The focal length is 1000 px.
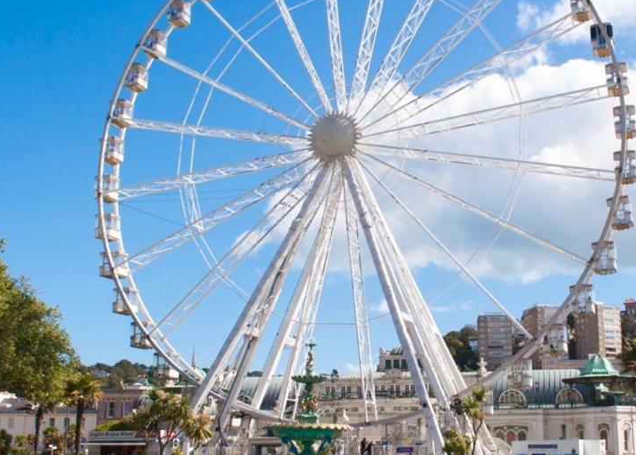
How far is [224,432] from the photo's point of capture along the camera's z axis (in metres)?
60.8

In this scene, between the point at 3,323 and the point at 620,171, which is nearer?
the point at 620,171

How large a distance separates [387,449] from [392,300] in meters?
25.5

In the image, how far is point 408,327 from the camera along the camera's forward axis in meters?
52.9

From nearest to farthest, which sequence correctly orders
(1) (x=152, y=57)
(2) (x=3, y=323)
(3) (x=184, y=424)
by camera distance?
(3) (x=184, y=424)
(1) (x=152, y=57)
(2) (x=3, y=323)

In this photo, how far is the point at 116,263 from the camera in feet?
182

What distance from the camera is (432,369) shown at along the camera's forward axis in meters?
52.1

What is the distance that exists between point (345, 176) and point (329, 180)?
4.81 ft

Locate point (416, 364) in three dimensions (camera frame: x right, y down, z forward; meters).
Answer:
(5.13, 7.17, 52.19)

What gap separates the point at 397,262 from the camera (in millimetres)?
51977

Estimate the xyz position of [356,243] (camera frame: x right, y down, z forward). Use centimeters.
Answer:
(208, 83, 5359)

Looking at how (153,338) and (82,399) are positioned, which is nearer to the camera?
(153,338)

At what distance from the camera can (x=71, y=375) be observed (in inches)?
3168

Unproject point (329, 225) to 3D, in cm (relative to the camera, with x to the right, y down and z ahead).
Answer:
(66, -12, 5406)

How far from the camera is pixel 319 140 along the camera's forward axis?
168 feet

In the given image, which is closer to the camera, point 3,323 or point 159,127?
point 159,127

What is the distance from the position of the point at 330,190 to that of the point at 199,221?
7.30 metres

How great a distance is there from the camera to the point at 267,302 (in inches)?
2214

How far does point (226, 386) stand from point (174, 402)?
43.8 ft

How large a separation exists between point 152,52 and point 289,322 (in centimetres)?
1632

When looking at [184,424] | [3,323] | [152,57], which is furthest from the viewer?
[3,323]

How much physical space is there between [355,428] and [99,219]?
27.6 metres

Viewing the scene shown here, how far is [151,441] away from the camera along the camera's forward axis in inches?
2984
